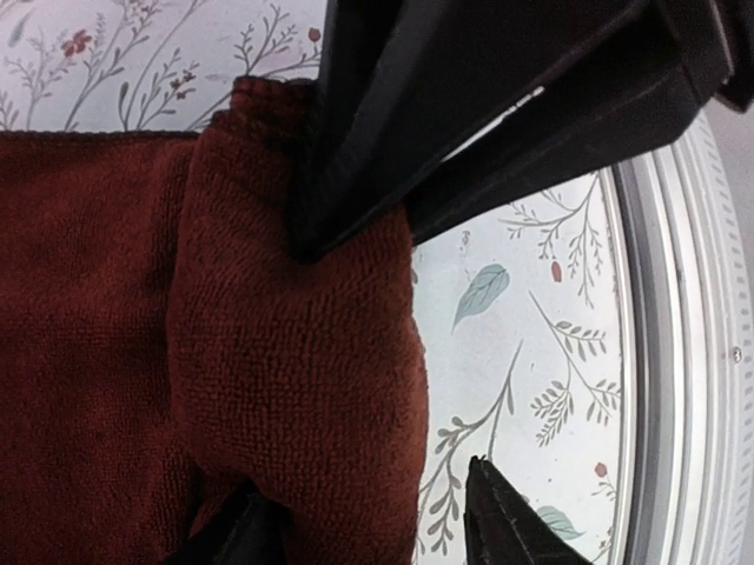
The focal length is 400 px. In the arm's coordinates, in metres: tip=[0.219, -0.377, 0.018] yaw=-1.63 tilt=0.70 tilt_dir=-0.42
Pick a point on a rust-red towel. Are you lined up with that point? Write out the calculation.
Rust-red towel: at (179, 361)
Where the gripper would land if it went straight down: (375, 479)
Error right in the image ≈ -0.045 m
Error up in the image ≈ 0.029 m
Image right, in the arm's axes = (cos(yaw), sin(yaw)) = (cos(-1.63), sin(-1.63)) = (-0.059, -0.998)
Image up, in the arm's axes = (-sin(yaw), cos(yaw)) = (0.998, -0.059)
Move = error right * image right + error up * image up = -0.045 * (-0.059, -0.998) + 0.029 * (0.998, -0.059) = (0.032, 0.043) m
New position = tip + move = (0.219, -0.377) + (0.032, 0.043) = (0.251, -0.334) m
Distance to move = sqrt(0.032^2 + 0.043^2) = 0.054 m
Lined up (within 0.02 m)? 0.054 >= 0.02, so no
